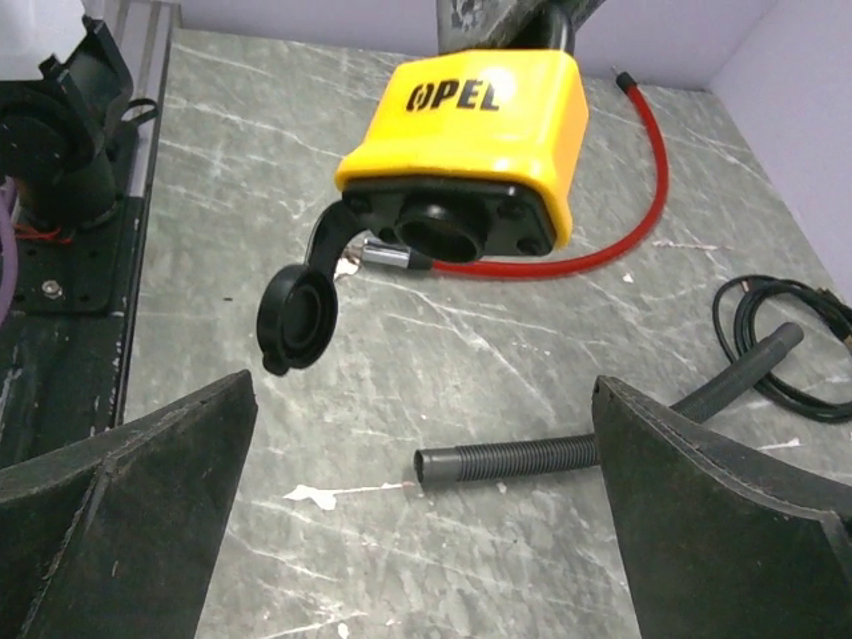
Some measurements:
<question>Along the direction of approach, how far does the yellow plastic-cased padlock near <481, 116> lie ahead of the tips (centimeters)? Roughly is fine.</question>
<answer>About 2 cm.</answer>
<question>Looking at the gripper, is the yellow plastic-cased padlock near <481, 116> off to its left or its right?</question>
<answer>Right.</answer>
